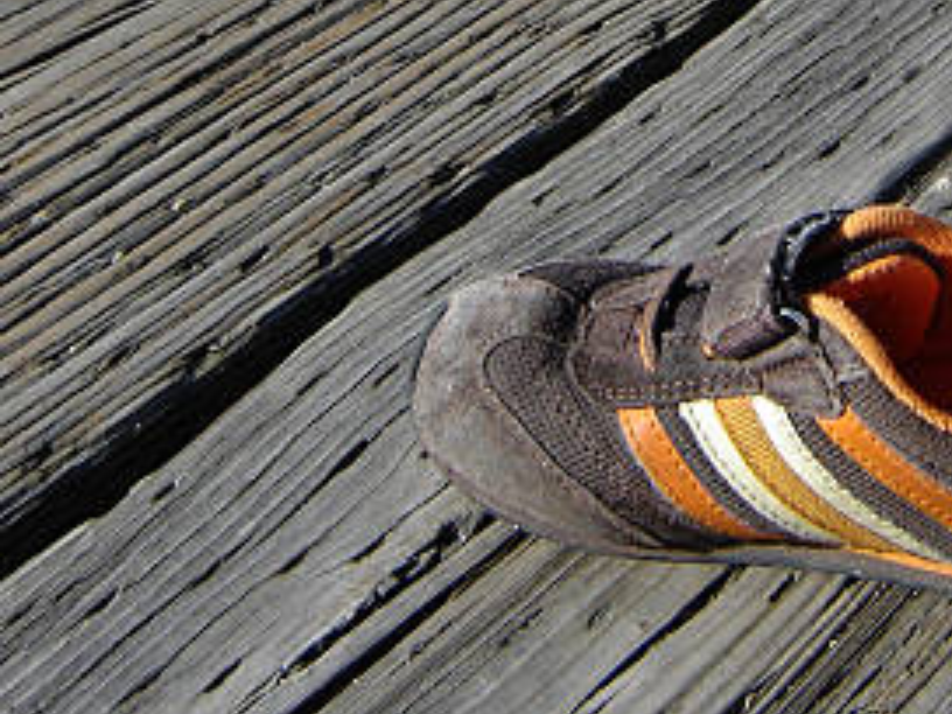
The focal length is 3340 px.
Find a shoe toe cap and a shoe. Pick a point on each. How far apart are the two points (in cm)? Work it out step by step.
Shoe toe cap: at (488, 418), depth ≈ 66.4 cm
Shoe: at (834, 411), depth ≈ 65.2 cm
Offset in the image plane ≈ 6.9 cm
Depth offset = 66.4 - 65.2 = 1.2 cm
Straight-line distance = √(offset in the image plane² + depth offset²) = √(6.9² + 1.2²) = 7.0 cm
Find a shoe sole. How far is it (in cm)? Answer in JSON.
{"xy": [838, 565], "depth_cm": 66.2}
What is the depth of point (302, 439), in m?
0.677
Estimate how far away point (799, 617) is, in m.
0.658
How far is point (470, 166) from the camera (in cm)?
73.6
